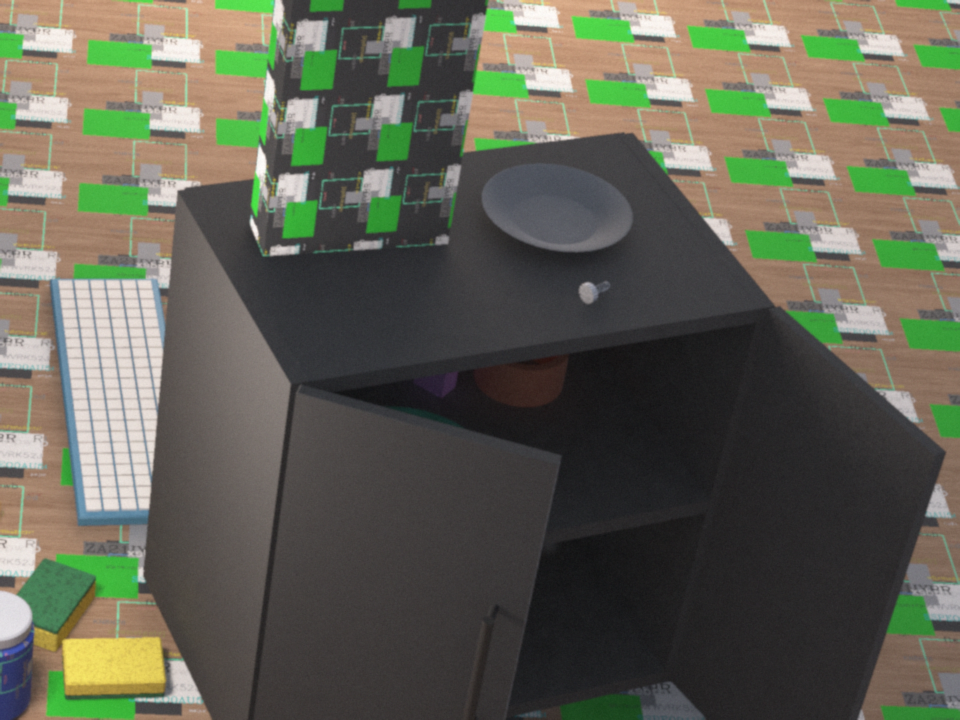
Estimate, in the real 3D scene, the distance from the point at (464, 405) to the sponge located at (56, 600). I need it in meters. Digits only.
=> 0.47
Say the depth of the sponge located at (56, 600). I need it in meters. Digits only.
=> 2.68
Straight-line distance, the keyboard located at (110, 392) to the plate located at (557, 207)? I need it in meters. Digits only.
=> 0.69
